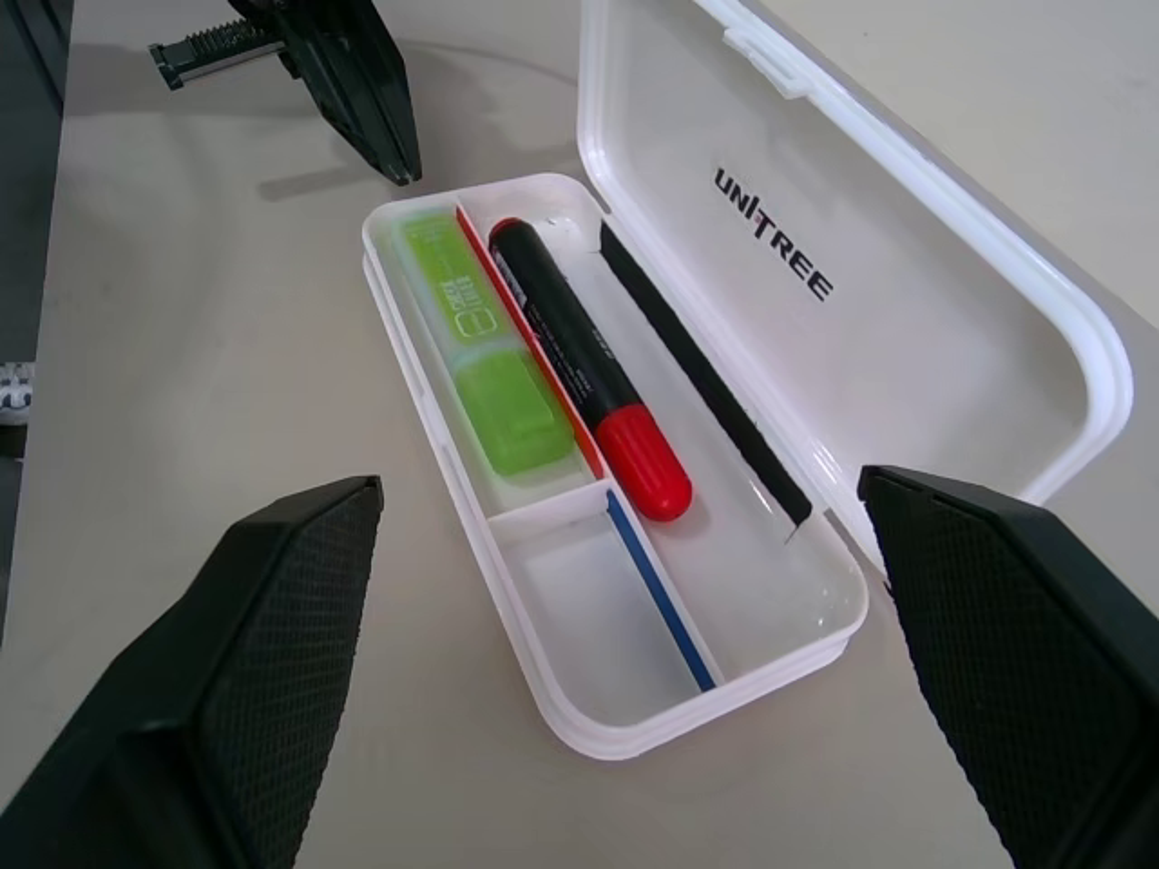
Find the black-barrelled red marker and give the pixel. (584, 368)
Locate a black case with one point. Not in frame
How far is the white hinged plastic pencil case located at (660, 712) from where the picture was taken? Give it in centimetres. 17.7
